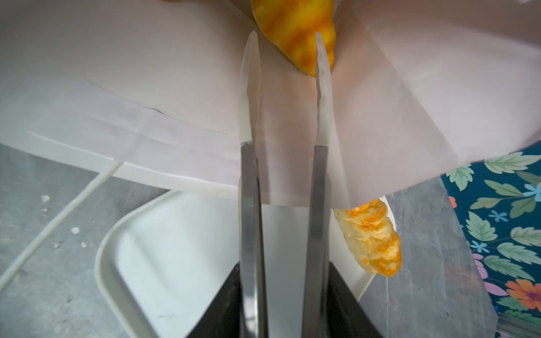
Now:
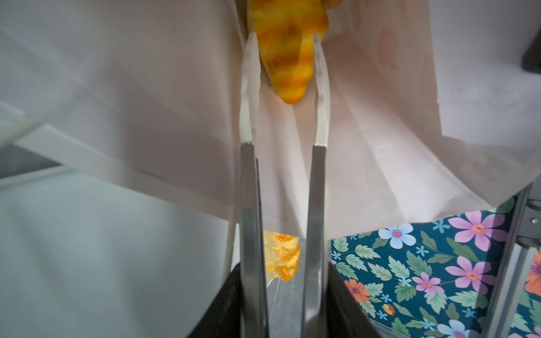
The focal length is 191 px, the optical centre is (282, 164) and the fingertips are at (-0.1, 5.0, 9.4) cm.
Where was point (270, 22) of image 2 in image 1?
[271, 10]
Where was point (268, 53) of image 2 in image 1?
[281, 40]
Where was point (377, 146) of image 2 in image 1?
[417, 78]
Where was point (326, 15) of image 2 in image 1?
out of view
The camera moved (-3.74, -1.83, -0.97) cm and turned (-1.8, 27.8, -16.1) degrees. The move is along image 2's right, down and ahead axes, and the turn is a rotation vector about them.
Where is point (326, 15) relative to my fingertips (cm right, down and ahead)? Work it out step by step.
Same point in image 1: out of view, so can't triangulate
Depth ≈ 14.9 cm
Right of the camera ≈ 3.4 cm
Down from the camera ≈ -10.9 cm
From the fingertips = (right, down, depth) - fingertips = (3.4, -10.9, 14.9) - (-0.1, 5.0, 9.4) = (3.5, -15.9, 5.5) cm
Would the fingertips close on that exact spot? no
